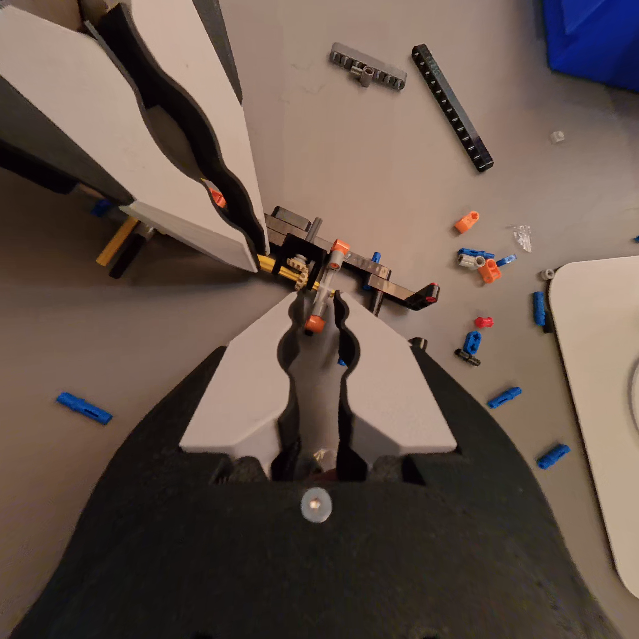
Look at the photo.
Guess how far the surface at (x=468, y=221) is from the lens.
Answer: 0.180 metres.
For my depth test, please say which of the surface at (x=507, y=295) and the surface at (x=189, y=197) is the farther object.
Answer: The surface at (x=507, y=295).
Estimate the distance from the camera to the surface at (x=72, y=361).
Answer: 0.131 metres.
please estimate depth for the surface at (x=374, y=457)
Answer: 0.071 metres.
